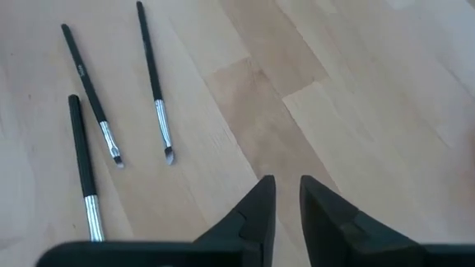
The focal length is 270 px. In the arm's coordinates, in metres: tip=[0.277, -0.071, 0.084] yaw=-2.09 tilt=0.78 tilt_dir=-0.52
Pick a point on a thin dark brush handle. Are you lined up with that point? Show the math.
Thin dark brush handle: pixel (77, 58)
Going straight down, the gripper lands at: (279, 224)
Offset right in the image ≈ -0.166 m
Offset up in the image ≈ 0.129 m
Image right, in the arm's axes = (cos(yaw), sin(yaw)) = (cos(-2.09), sin(-2.09)) = (-0.496, -0.868)
Image up, in the arm's axes = (-sin(yaw), cos(yaw)) = (0.868, -0.496)
Move = offset right × image right + offset up × image up = -0.166 × (-0.496, -0.868) + 0.129 × (0.868, -0.496) = (0.194, 0.080) m
Goal = tip + move = (0.277, -0.071) + (0.194, 0.080) = (0.471, 0.009) m
Length of the move = √(0.194² + 0.080²) = 0.210 m
Lined up (within 0.02 m)? 0.210 ≥ 0.02, so no
